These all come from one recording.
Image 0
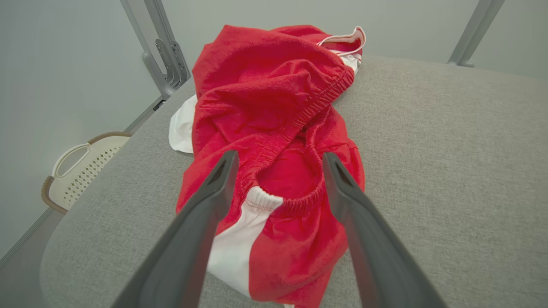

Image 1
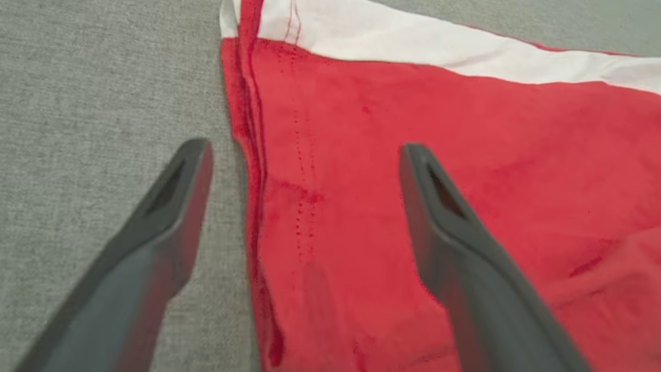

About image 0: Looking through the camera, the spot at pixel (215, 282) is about 15.6 cm away.
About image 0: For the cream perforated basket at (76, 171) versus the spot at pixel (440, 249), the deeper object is the cream perforated basket at (76, 171).
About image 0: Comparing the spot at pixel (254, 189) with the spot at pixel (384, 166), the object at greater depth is the spot at pixel (384, 166).
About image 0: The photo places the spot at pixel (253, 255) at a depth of 12.7 cm.
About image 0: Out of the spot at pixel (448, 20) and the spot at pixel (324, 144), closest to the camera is the spot at pixel (324, 144).
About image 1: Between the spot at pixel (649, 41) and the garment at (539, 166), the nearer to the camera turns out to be the garment at (539, 166).
